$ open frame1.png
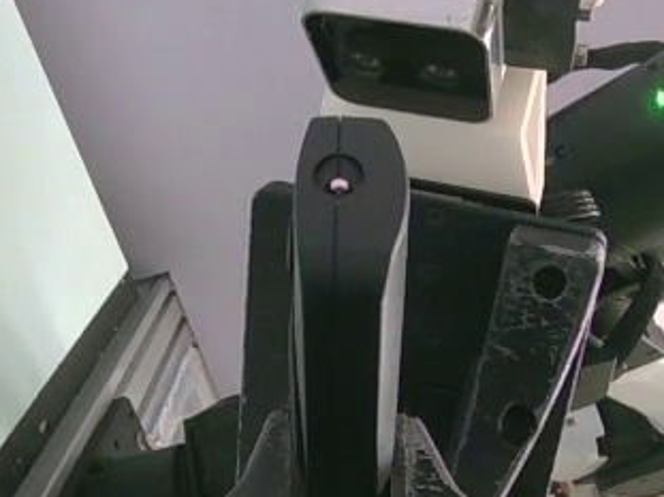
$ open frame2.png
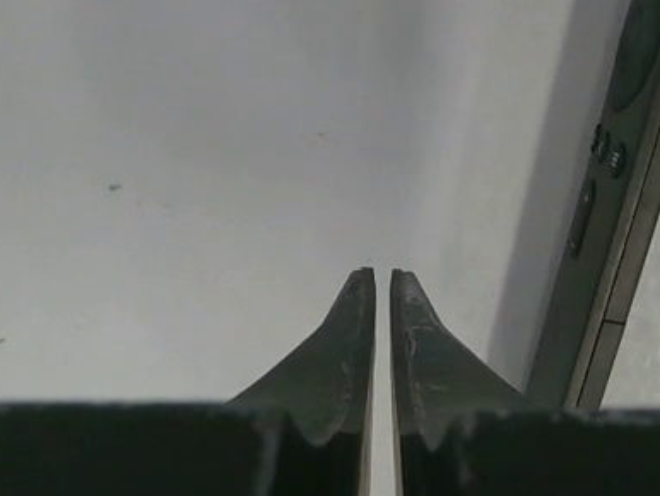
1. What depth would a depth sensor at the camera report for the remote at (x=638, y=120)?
roughly 5.7 in
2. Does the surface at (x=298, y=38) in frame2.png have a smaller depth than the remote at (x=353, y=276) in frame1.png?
no
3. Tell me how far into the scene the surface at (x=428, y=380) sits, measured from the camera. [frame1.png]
roughly 8.5 in
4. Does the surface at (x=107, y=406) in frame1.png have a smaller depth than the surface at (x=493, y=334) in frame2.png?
no
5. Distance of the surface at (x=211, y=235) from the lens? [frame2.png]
roughly 7.8 in
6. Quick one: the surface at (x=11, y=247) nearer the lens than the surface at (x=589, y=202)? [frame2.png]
no
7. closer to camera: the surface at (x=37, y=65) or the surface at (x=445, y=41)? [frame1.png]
the surface at (x=445, y=41)
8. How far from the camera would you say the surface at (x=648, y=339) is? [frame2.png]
roughly 7.2 in
